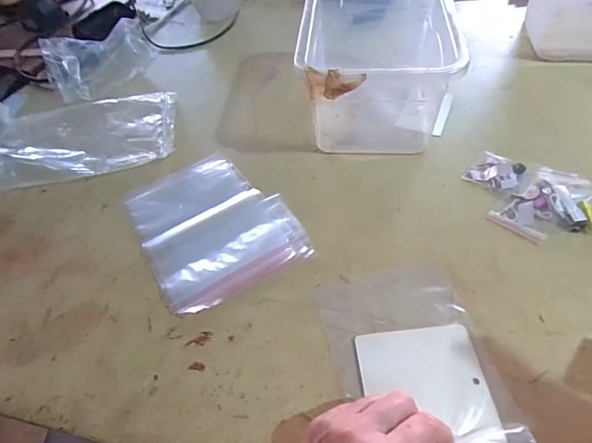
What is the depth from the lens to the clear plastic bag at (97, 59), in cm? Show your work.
Opposite edges: (48, 77), (156, 51)
Physical size across the view: about 18.4 cm
Size in pixels = sqrt((156 - 48)^2 + (77 - 51)^2) = 111 px
Focal length: about 410 px
Depth = focal length * physical size / size in pixels = 410 * 18.4 / 111 = 68.0 cm
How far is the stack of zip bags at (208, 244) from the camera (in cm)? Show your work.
Opposite edges: (150, 267), (283, 200)
Physical size across the view: about 16.6 cm
Size in pixels = sqrt((283 - 150)^2 + (267 - 200)^2) = 149 px
Depth = focal length * physical size / size in pixels = 410 * 16.6 / 149 = 45.7 cm
